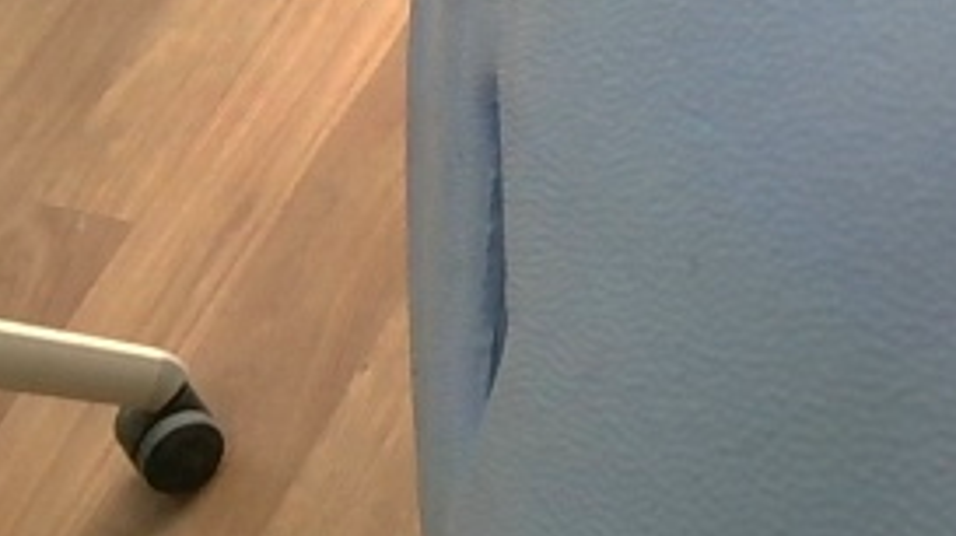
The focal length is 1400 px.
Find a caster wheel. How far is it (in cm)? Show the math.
Position in the image: (169, 443)
Opposite edges: (138, 464), (210, 415)
Size in pixels = √((210 − 138)² + (464 − 415)²) = 87 px
Actual size ≈ 4.5 cm
Depth = focal length × actual size / size in pixels = 1400 × 4.5 / 87 = 72.4 cm
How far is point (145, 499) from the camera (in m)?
0.767
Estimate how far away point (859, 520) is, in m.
0.064
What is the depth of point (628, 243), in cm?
7.3
